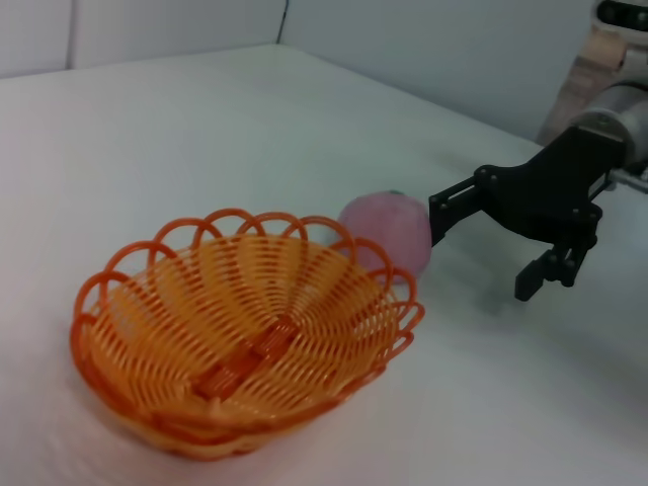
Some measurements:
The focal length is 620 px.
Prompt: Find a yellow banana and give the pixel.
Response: yellow banana not visible

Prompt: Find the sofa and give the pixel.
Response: no sofa in view

Prompt: Find the basket. Give the pixel, then the depth in centimeters.
Response: x=248, y=335, 28.9 centimeters

